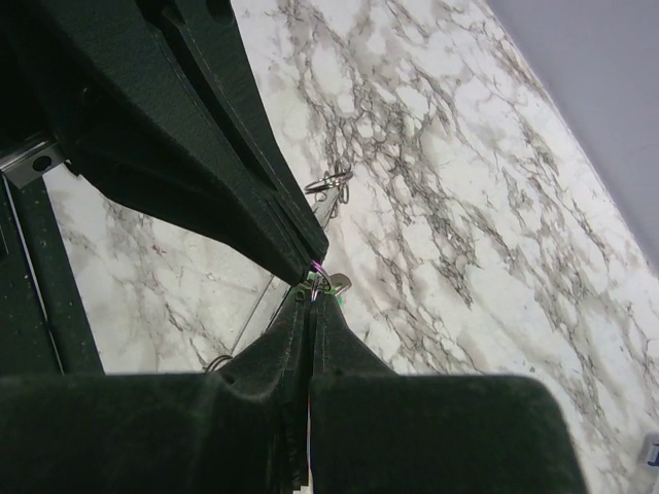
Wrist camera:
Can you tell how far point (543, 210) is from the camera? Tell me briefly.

Point (543, 210) lies at roughly 565 mm from the camera.

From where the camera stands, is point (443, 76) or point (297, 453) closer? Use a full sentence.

The nearer to the camera, of point (443, 76) and point (297, 453), is point (297, 453).

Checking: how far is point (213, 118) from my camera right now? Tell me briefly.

The picture puts point (213, 118) at a depth of 107 mm.

